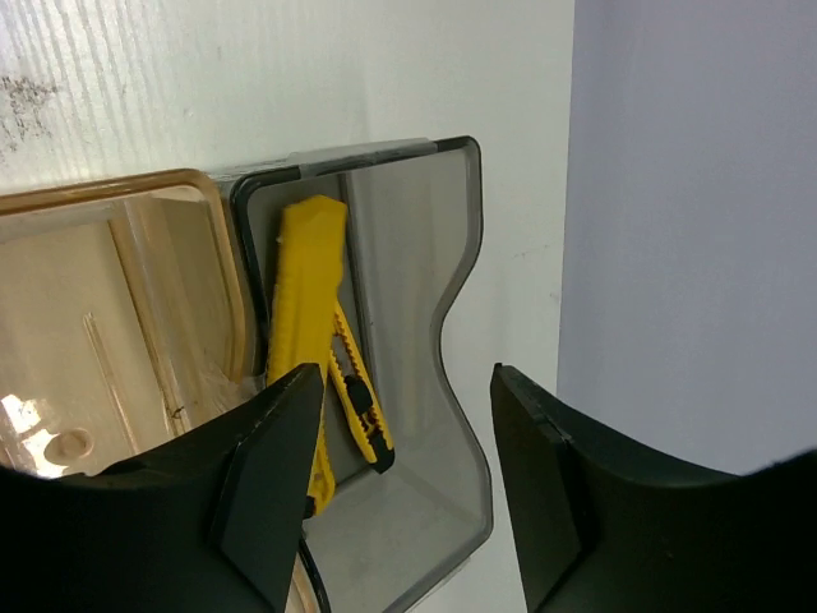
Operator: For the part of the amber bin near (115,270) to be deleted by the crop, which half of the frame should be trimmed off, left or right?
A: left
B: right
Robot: A
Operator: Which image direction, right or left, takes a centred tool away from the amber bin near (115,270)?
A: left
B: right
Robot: B
